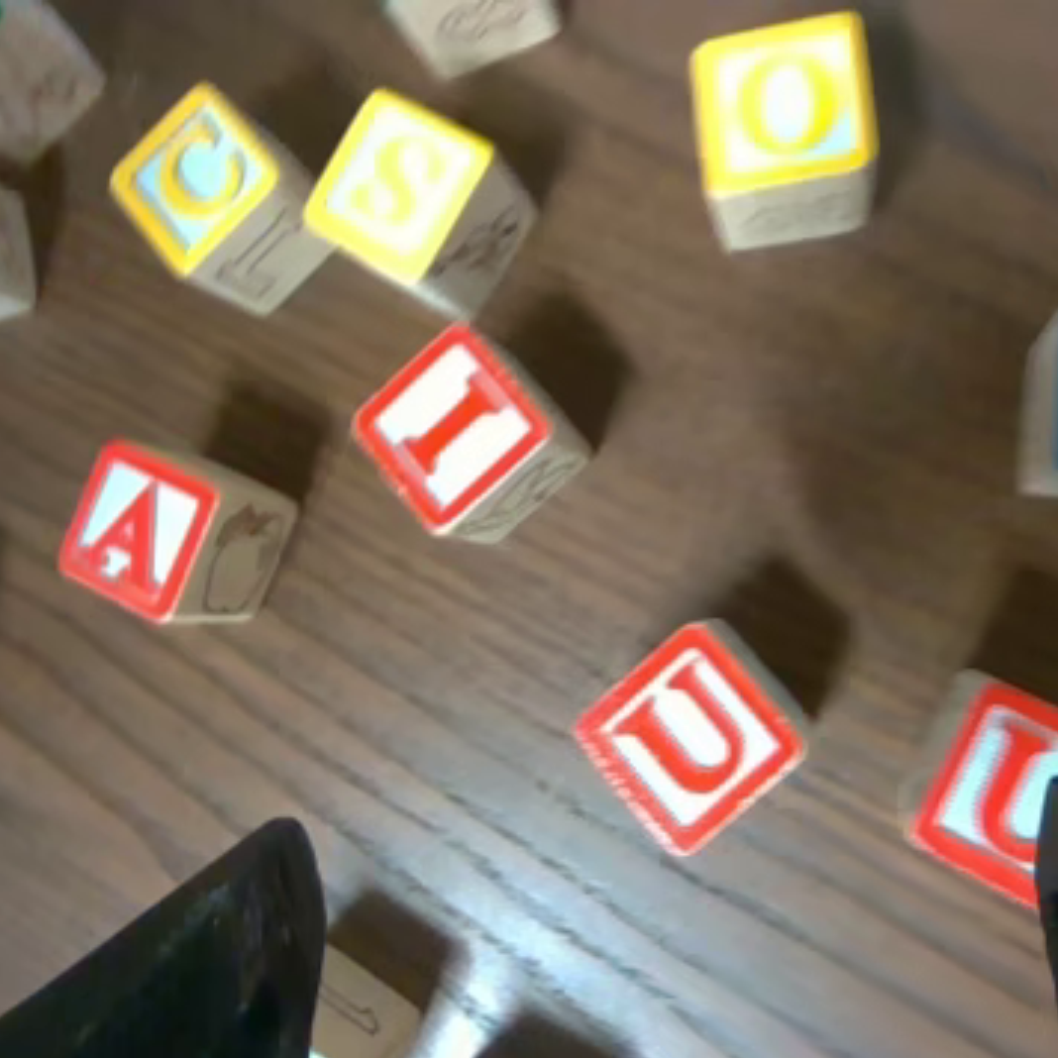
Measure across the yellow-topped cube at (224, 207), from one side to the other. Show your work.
Real size: about 3.3 cm
Opposite edges: (167, 265), (283, 150)
Size in pixels = sqrt((283 - 167)^2 + (265 - 150)^2) = 163 px
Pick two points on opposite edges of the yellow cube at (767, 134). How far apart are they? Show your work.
Real size: about 3.1 cm
Opposite edges: (699, 144), (875, 119)
Size in pixels = sqrt((875 - 699)^2 + (144 - 119)^2) = 178 px
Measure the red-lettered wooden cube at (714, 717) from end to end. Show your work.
Real size: about 3.3 cm
Opposite edges: (622, 799), (765, 673)
Size in pixels = sqrt((765 - 622)^2 + (799 - 673)^2) = 191 px
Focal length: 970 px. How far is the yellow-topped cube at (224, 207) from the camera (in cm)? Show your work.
Distance = focal length * real size / size in pixels = 970 * 3.3 / 163 = 19.6 cm
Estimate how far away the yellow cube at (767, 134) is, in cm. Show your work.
Distance = focal length * real size / size in pixels = 970 * 3.1 / 178 = 16.9 cm
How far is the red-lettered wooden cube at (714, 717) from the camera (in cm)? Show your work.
Distance = focal length * real size / size in pixels = 970 * 3.3 / 191 = 16.8 cm
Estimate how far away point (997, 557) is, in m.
0.187
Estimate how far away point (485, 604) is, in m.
0.207
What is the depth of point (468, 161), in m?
0.185
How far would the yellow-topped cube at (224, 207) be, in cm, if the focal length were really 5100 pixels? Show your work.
Distance = focal length * real size / size in pixels = 5100 * 3.3 / 163 = 103.3 cm
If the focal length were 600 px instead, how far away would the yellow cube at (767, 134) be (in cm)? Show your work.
Distance = focal length * real size / size in pixels = 600 * 3.1 / 178 = 10.4 cm
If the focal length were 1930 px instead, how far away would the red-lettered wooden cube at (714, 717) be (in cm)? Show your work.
Distance = focal length * real size / size in pixels = 1930 * 3.3 / 191 = 33.3 cm
